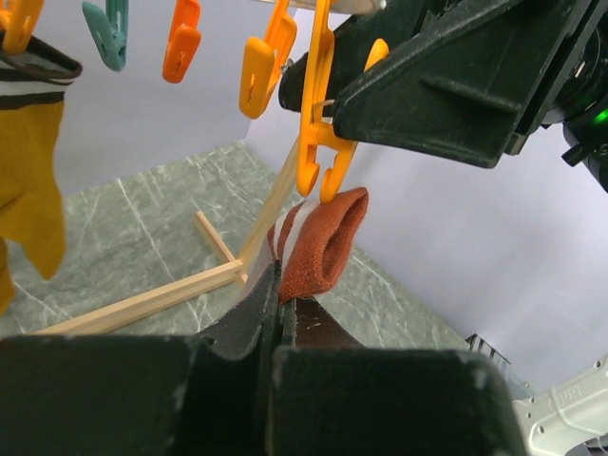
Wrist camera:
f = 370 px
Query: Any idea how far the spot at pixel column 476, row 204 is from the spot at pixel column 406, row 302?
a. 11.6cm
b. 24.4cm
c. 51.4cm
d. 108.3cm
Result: b
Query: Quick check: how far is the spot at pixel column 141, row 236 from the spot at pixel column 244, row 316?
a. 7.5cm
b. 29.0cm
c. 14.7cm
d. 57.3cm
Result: d
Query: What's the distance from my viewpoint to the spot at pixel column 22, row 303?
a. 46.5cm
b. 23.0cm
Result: a
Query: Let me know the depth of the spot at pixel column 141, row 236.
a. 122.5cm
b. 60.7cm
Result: b
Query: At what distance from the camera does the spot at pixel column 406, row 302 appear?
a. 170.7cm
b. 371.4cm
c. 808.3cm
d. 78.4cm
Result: d
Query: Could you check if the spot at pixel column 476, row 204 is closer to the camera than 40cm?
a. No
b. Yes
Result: a
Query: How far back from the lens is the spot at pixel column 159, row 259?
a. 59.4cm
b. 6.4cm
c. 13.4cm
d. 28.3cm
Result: a
